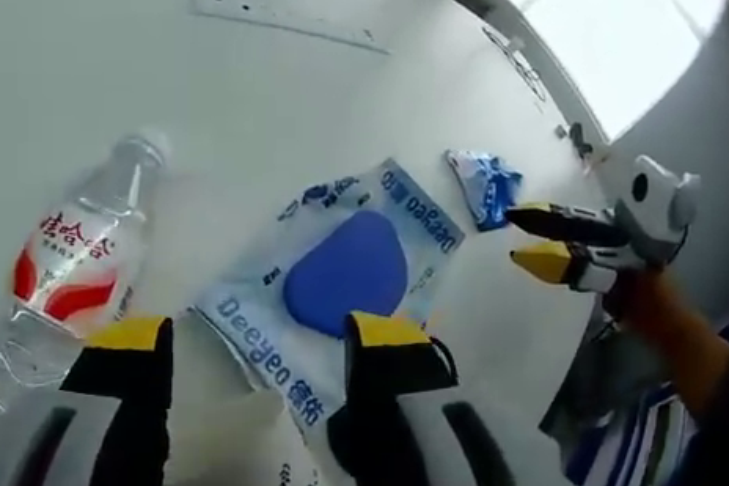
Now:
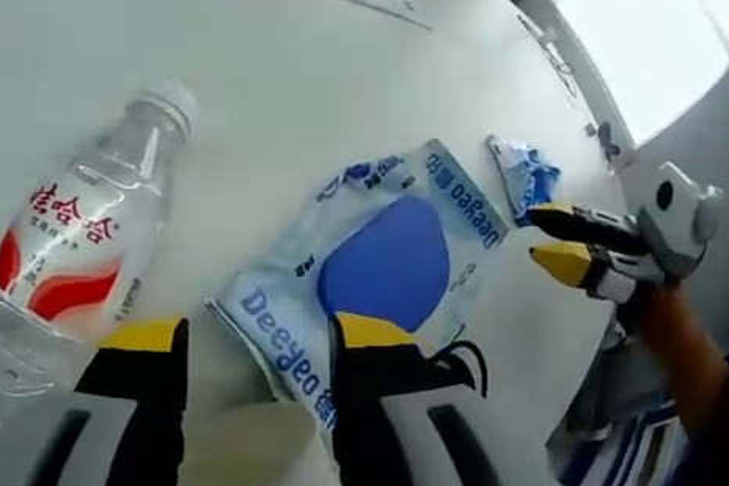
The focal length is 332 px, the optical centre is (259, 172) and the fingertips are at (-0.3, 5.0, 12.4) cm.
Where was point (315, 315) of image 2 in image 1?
[282, 317]
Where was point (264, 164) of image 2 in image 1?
[232, 190]
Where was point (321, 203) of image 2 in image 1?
[282, 222]
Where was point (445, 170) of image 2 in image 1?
[400, 186]
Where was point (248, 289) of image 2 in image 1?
[222, 296]
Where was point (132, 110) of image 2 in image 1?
[118, 151]
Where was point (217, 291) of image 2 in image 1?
[195, 298]
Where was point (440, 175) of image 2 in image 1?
[395, 190]
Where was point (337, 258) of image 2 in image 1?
[300, 268]
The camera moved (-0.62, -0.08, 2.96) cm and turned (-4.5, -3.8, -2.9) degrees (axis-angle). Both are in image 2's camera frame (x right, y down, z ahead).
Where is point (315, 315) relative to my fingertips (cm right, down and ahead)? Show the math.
In image 1: (282, 317)
Lens distortion: small
With the camera's turn undone = (282, 317) rotated by (4.5, 3.8, 2.9) degrees = (297, 289)
Shift in y = 289 - 315 = -26 px
Pixels from centre = 289 - 172 = 117 px
Depth = (focal length × move down - pixels from centre × move ahead) / shift = (332 × (-0.08) - 117 × 2.96) / (-26) = (-26.56 - 346.32) / (-26) = -372.88 / (-26) = 14.3 cm
Right of the camera ≈ 2.6 cm
Down from the camera ≈ 6.6 cm
Offset = (right, down, depth) - fingertips = (2.6, 6.6, 14.3) - (-0.3, 5.0, 12.4) = (2.9, 1.6, 1.9) cm
Between the fingers? no
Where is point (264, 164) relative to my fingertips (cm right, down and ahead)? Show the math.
In image 1: (232, 190)
Lens distortion: small
With the camera's turn undone = (232, 190) rotated by (4.5, 3.8, 2.9) degrees = (254, 163)
Shift in x = 254 - 264 = -10 px
Pixels from centre = 254 - 259 = -5 px
Depth = (focal length × move right - pixels from centre × move ahead) / shift = (332 × (-0.62) - (-5) × 2.96) / (-10) = (-205.84 - (-14.8)) / (-10) = -191.04 / (-10) = 19.1 cm
Right of the camera = (x - centre x) × depth / focal length = (264 - 259) × 19.1 / 332 = 0.3 cm
Down from the camera = (y - centre y) × depth / focal length = (164 - 172) × 19.1 / 332 = -0.5 cm
Offset = (right, down, depth) - fingertips = (0.3, -0.5, 19.1) - (-0.3, 5.0, 12.4) = (0.6, -5.5, 6.7) cm
Between the fingers? no
